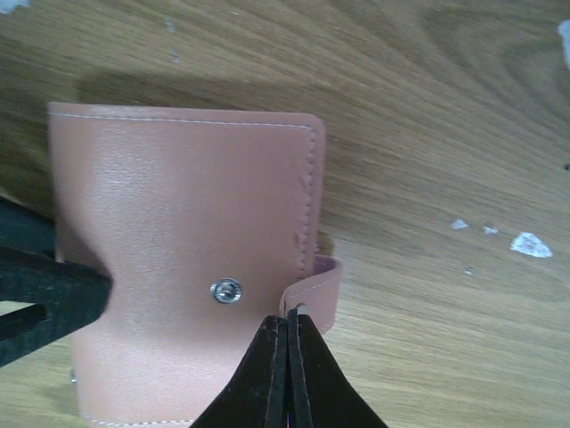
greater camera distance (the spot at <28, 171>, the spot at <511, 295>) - the spot at <511, 295>
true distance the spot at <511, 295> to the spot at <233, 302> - 11 cm
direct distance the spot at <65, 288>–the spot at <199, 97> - 7 cm
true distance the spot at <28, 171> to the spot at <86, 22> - 5 cm
